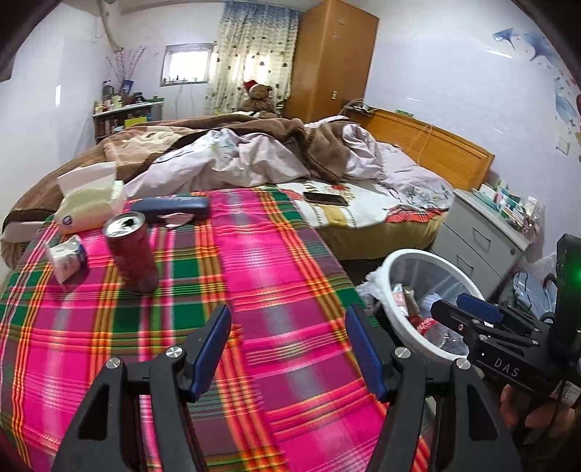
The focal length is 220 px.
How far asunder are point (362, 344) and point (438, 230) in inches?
38.39

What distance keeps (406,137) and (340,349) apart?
1.566m

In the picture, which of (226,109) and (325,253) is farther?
(226,109)

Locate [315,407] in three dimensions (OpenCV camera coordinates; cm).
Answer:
(2.4, 13.4, 15.8)

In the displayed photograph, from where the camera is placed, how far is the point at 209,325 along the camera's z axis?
0.306ft

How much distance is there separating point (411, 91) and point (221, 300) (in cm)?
186.7

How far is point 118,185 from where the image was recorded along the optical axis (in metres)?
0.315

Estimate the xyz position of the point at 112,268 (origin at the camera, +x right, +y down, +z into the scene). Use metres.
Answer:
(-0.235, 0.024, 0.233)

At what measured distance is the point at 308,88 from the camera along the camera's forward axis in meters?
1.640

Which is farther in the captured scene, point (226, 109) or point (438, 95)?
point (226, 109)

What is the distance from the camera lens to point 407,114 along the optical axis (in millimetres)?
1259

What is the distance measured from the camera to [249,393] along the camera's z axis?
0.161 meters

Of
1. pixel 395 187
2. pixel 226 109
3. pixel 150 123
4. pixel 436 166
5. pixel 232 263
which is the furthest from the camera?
pixel 226 109

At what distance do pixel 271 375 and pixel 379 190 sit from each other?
1018 millimetres

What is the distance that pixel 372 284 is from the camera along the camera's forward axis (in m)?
0.309

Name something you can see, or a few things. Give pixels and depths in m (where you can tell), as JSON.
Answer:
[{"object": "black phone", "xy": [325, 199], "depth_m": 0.755}, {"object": "dark blue case", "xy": [171, 209], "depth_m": 0.322}, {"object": "red drink can", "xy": [133, 254], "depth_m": 0.185}, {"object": "pink plaid blanket", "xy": [276, 261], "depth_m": 0.299}, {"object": "tissue box", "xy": [87, 207]}, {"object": "small crumpled tissue pack", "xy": [67, 260]}]

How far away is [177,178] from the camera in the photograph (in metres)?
0.521

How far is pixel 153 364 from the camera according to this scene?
0.209 feet
